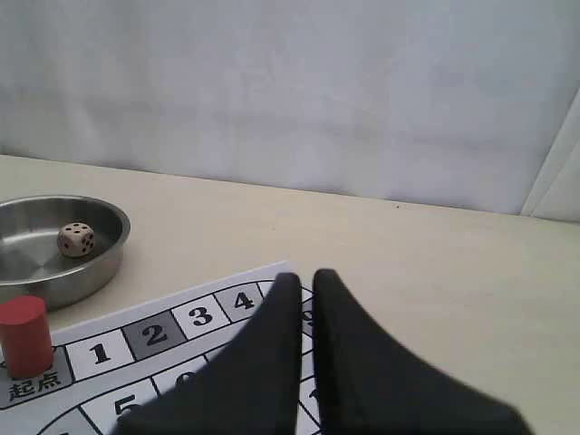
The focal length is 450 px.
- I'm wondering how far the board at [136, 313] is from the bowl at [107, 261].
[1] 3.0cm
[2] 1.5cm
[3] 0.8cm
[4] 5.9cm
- [4] 5.9cm
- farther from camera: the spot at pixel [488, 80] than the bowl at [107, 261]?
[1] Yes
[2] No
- [1] Yes
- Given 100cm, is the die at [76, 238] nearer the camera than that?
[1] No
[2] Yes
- [2] Yes
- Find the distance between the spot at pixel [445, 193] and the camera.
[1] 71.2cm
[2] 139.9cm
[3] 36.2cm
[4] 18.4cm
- [1] 71.2cm
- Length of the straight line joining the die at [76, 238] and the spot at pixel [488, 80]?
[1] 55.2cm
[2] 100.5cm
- [1] 55.2cm
